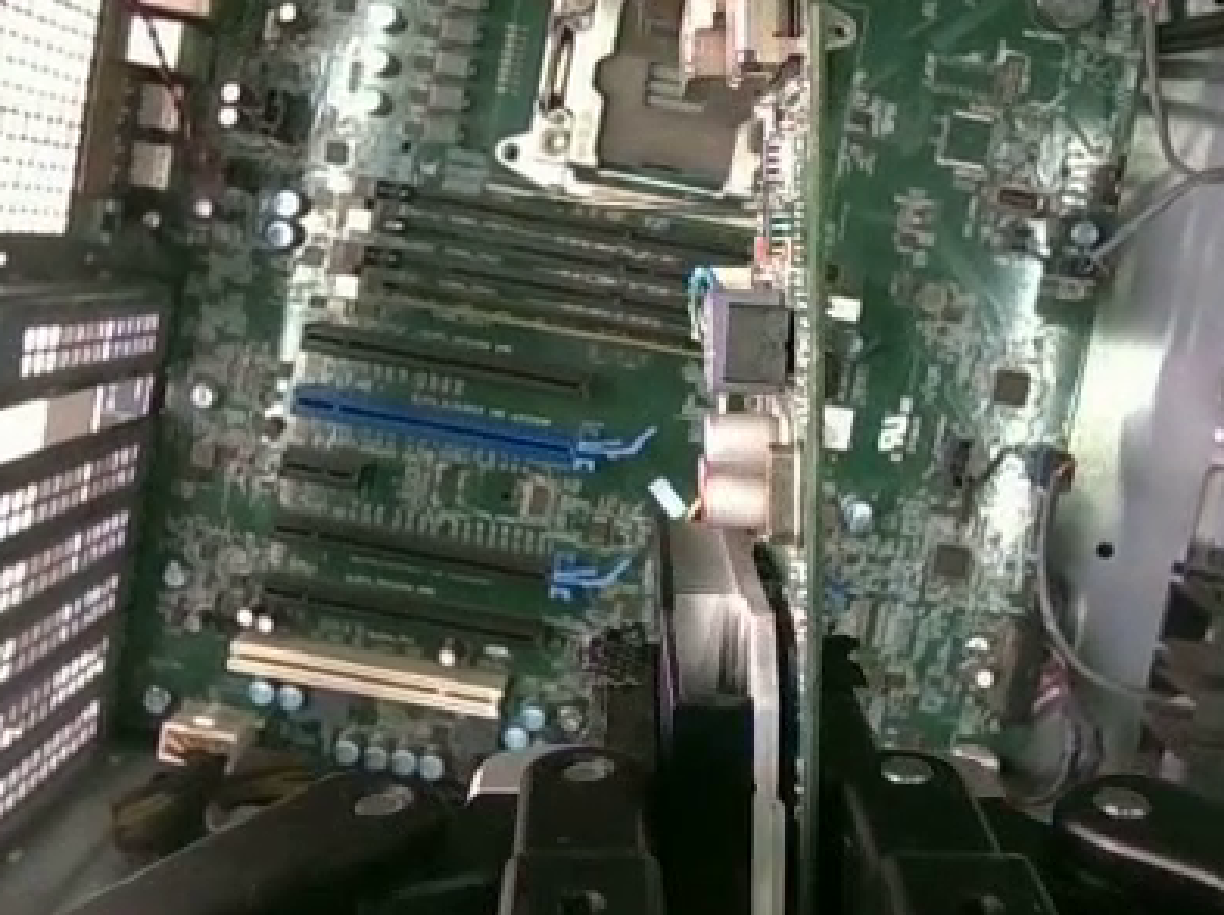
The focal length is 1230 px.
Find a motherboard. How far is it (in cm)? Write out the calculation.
Position in the image: (474, 225)
Opposite edges: (169, 231), (1078, 361)
Size in the image = √((1078 − 169)² + (361 − 231)²) = 918 px
True size ≈ 28.8 cm
Distance from the camera = focal length × true size / size in the image = 1230 × 28.8 / 918 = 38.6 cm
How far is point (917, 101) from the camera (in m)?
0.38
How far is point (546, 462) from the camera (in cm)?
38.8
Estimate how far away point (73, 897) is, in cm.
30.9
